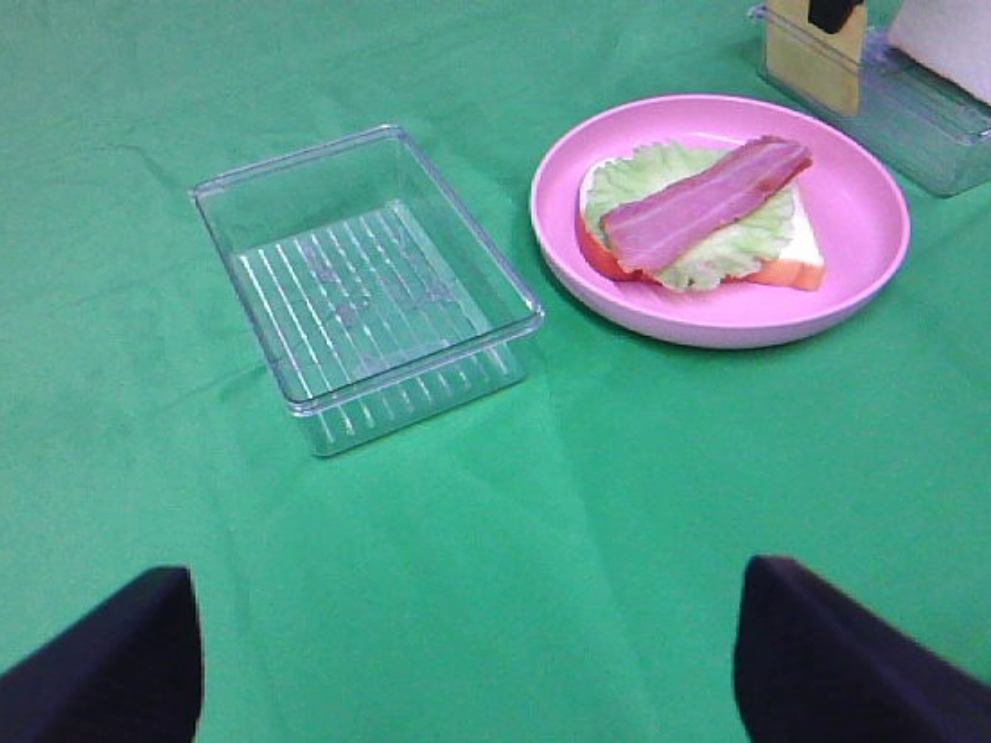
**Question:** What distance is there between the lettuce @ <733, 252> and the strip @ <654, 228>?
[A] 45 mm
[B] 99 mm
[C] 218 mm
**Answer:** [A]

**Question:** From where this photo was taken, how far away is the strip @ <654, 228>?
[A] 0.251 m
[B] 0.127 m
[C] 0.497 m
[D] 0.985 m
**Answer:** [C]

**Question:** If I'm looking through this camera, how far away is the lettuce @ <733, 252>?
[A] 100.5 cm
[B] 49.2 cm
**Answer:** [B]

